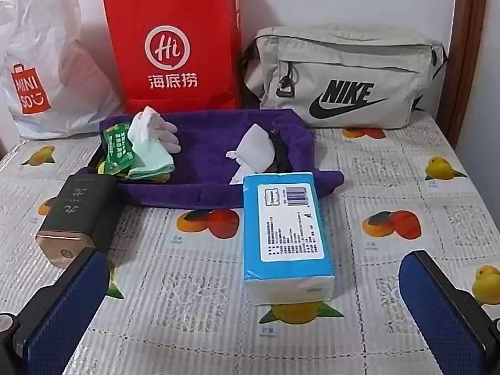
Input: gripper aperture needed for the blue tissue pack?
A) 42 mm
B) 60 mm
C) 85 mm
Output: C) 85 mm
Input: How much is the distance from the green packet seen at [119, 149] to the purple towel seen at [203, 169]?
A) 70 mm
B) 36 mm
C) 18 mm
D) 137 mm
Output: D) 137 mm
